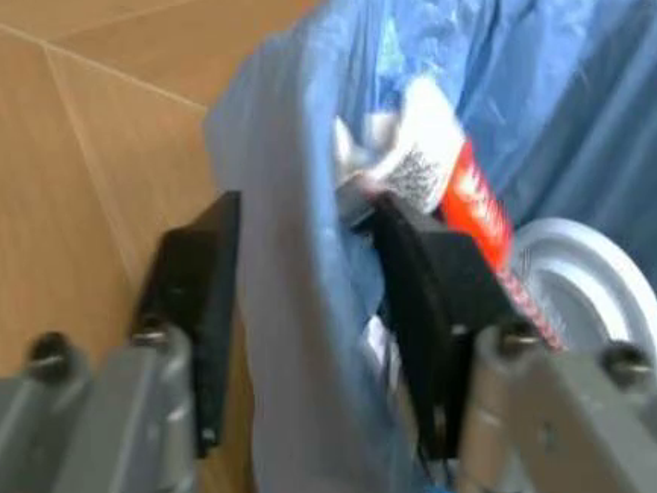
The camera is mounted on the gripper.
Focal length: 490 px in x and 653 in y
Say which is more distant from the camera: the surface at (619, 167) or the surface at (29, 220).
surface at (29, 220)
In the actual world, the surface at (525, 179) is how far from the surface at (627, 91) in inches? Number only.
2.0
Along the viewing direction, how far away is the surface at (173, 100) in inches? Number only.
18.2
What is the distance between the camera and the surface at (56, 123) in inches? Number only.
16.4
Is the surface at (52, 113) nearer the camera than the surface at (627, 91) is?
nope
